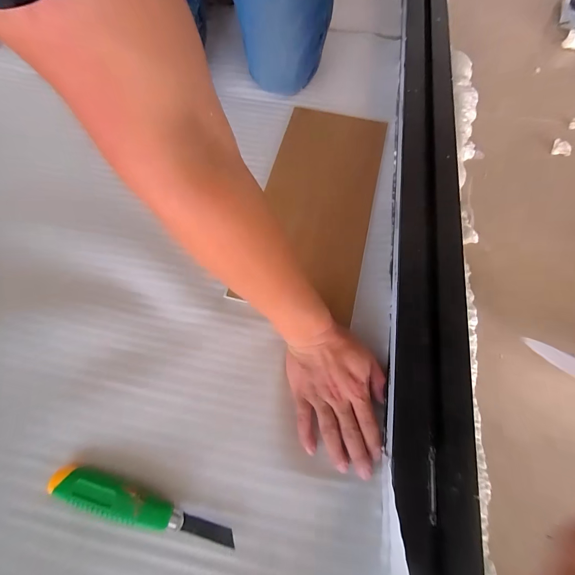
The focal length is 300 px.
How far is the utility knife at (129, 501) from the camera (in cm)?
32.3
